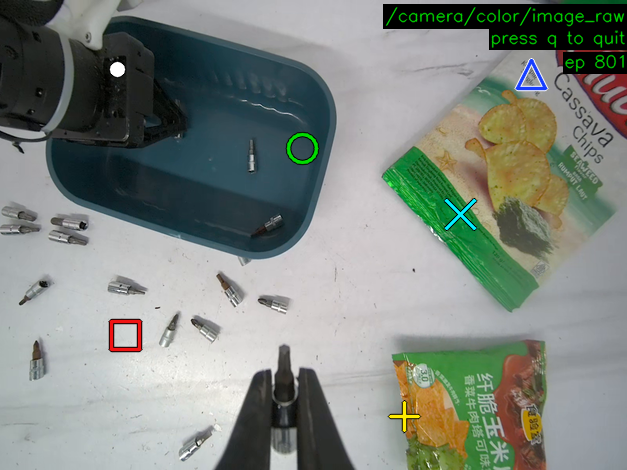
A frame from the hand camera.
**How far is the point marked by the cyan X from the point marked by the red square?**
37.7 centimeters

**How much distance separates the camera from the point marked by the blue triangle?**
29.5 centimeters

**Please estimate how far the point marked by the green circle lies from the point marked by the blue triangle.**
24.5 centimeters

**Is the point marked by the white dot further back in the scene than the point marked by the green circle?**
No

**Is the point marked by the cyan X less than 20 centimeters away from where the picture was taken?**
No

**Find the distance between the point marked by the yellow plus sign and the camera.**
28.9 centimeters

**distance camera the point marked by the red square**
26.8 centimeters

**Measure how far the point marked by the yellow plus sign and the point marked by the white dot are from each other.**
38.1 centimeters

